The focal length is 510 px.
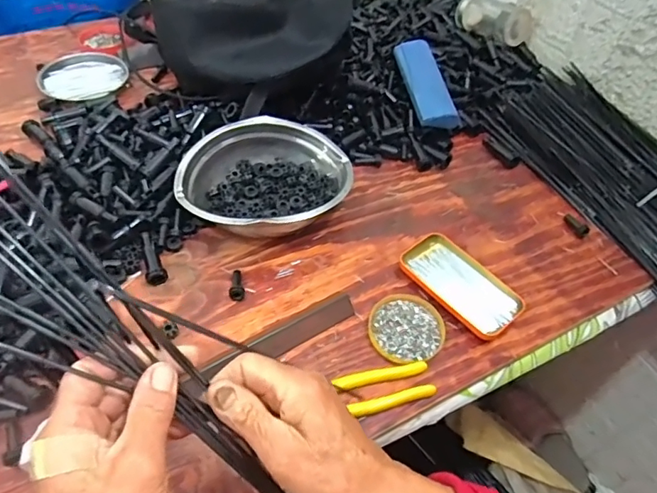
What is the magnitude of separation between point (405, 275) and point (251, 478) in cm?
35.7

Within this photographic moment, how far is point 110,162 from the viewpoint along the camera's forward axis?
659mm

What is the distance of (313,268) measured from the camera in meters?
0.625

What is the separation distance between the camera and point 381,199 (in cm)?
72.2

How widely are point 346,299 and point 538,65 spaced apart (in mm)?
657

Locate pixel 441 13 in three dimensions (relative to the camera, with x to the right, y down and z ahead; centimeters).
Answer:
(23.5, -48.4, 105.7)

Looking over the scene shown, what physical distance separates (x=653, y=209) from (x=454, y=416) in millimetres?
589

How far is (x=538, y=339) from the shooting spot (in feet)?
1.933

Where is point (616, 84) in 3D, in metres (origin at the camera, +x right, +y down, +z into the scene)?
(0.484, -0.272, 0.857)

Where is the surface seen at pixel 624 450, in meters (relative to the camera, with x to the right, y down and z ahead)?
(0.677, 0.467, 1.163)

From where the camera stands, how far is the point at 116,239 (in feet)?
1.983

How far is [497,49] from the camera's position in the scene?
0.959m

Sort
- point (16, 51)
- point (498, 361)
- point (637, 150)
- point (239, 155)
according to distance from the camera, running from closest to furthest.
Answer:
point (498, 361) < point (239, 155) < point (637, 150) < point (16, 51)

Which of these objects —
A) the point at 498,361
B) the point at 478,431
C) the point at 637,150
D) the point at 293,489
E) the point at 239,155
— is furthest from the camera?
the point at 478,431

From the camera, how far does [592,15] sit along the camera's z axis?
851 mm

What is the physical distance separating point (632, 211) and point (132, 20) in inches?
35.13

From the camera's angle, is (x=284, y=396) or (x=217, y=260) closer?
(x=284, y=396)

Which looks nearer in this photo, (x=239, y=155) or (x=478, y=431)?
(x=239, y=155)

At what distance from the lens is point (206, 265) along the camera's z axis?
2.020 feet

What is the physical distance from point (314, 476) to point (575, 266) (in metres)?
0.517

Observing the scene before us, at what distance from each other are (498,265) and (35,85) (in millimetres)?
776

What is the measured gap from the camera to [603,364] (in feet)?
3.839

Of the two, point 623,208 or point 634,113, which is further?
point 634,113
